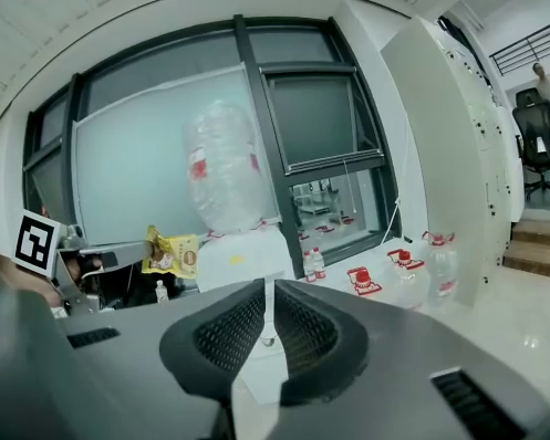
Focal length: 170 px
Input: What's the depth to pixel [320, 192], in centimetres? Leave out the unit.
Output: 148.4
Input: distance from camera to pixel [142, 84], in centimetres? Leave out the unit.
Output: 88.5
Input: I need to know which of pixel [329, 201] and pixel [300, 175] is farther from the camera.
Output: pixel [329, 201]
